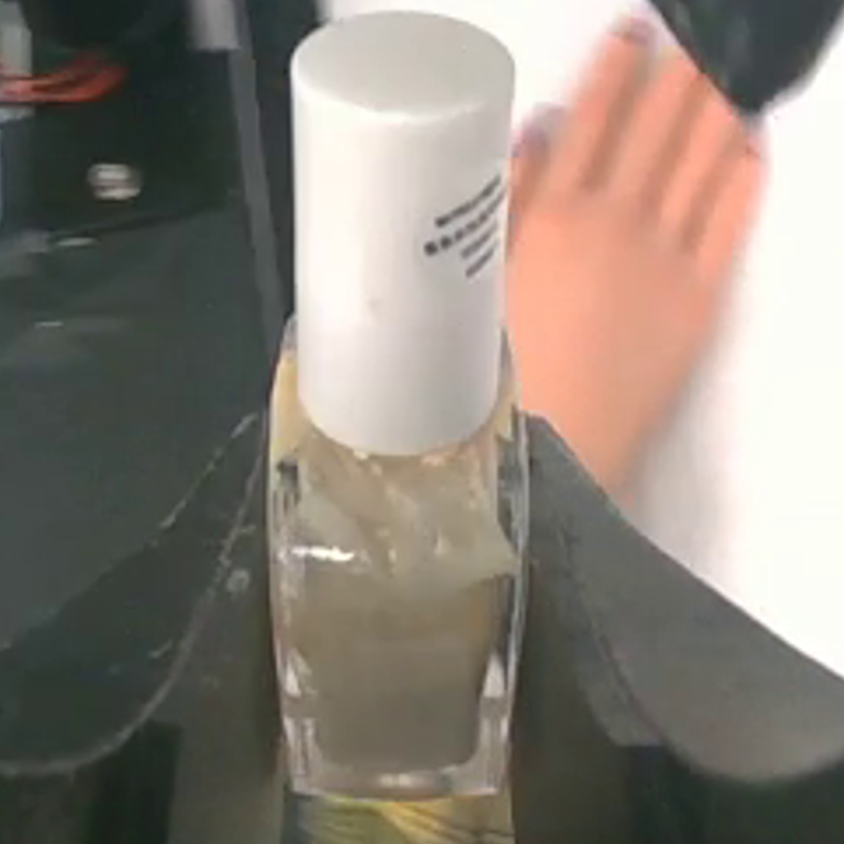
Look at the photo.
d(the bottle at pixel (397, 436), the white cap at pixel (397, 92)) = 2.8 cm
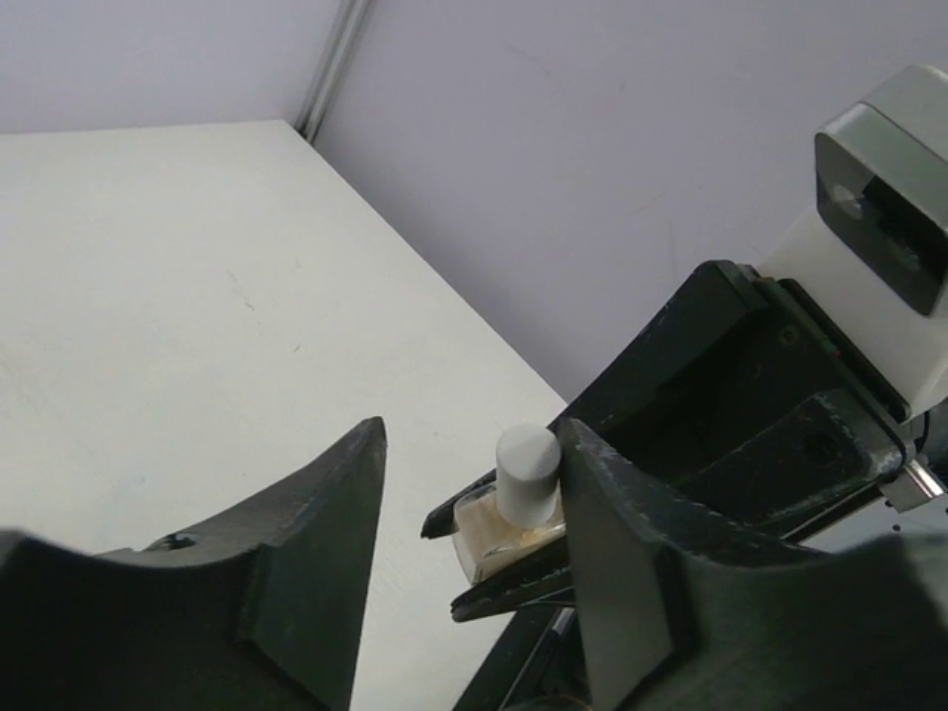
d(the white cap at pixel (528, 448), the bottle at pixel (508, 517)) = 2.7 cm
